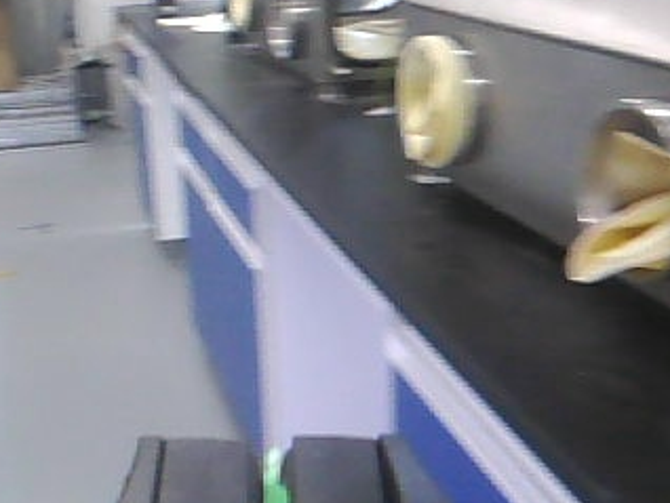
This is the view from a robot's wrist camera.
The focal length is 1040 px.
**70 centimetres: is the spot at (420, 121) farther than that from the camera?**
yes

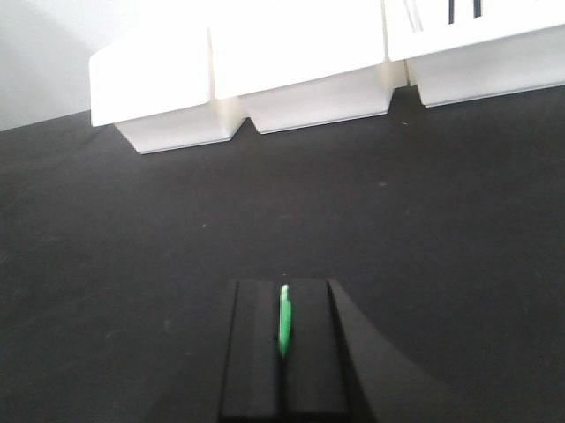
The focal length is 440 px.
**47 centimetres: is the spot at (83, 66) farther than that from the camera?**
yes

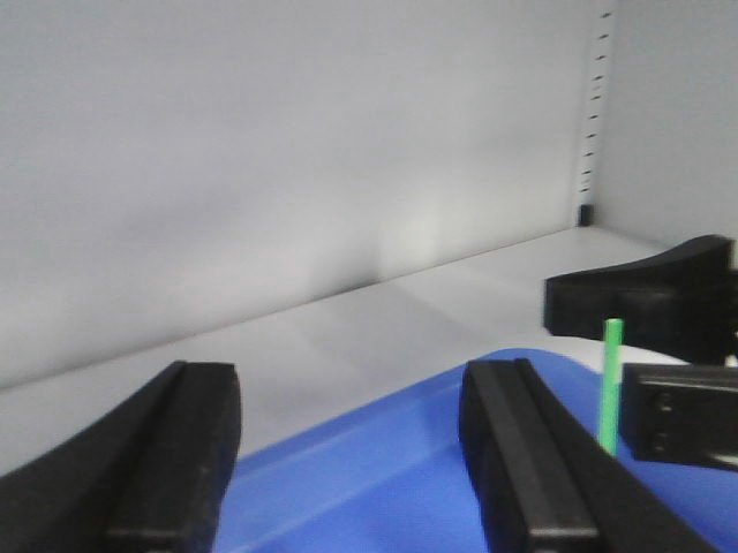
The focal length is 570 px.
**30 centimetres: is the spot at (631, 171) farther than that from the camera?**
yes

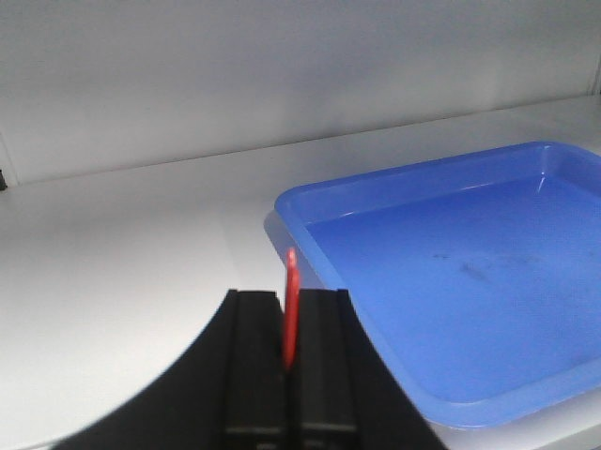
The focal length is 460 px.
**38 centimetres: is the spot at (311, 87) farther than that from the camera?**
yes

